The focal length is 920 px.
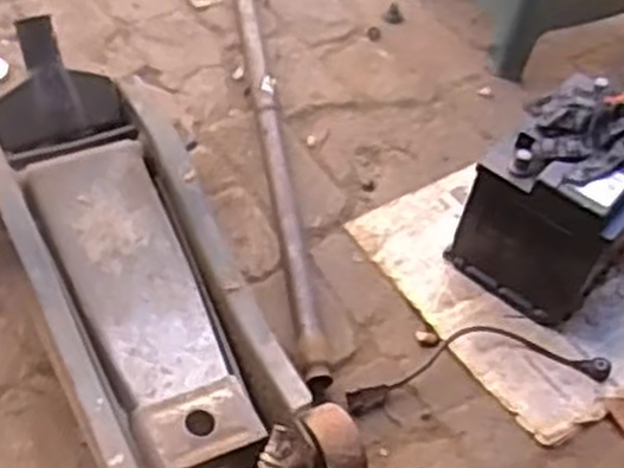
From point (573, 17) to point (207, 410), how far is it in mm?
877

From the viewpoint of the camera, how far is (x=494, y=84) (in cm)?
136.6

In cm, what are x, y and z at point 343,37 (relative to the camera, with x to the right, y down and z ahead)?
(4.6, -28.8, 140.2)

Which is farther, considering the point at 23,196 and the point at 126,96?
the point at 126,96

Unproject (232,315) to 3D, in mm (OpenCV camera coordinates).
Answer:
(-82, 85, 944)

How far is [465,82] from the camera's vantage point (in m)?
1.36

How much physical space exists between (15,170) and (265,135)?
0.35 m

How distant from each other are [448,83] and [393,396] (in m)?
0.54

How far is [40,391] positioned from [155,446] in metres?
0.18

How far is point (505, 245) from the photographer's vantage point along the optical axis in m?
1.06

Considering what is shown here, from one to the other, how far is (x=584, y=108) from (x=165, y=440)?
56.8 centimetres

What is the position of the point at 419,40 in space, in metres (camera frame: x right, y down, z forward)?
(0.158, -0.284, 1.416)

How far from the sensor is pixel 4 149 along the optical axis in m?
0.99

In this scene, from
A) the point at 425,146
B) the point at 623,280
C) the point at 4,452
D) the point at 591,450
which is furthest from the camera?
the point at 425,146

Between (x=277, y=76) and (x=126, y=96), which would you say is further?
(x=277, y=76)

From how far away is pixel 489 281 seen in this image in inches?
44.29

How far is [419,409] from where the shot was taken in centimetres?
99.7

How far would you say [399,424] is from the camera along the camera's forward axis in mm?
985

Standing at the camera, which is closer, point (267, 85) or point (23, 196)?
point (23, 196)

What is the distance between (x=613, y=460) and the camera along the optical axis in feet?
3.26

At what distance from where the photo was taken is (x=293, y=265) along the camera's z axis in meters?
1.07

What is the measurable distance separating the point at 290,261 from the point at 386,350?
0.15 metres

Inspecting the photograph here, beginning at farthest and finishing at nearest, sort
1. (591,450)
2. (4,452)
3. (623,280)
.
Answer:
(623,280) > (591,450) > (4,452)
